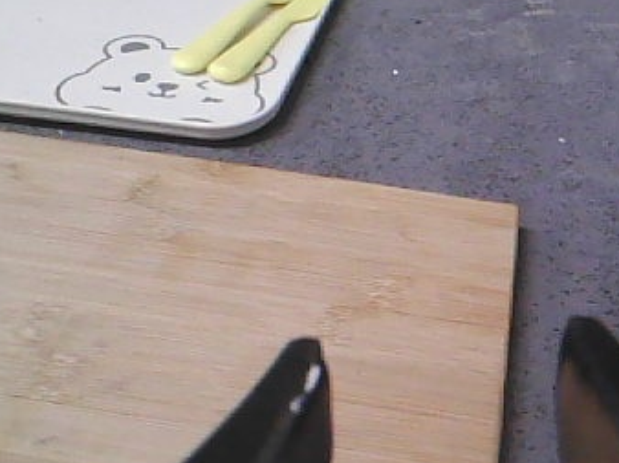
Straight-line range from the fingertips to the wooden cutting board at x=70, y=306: 10.9 inches.
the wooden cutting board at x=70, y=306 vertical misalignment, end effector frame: Down 4.3 inches.
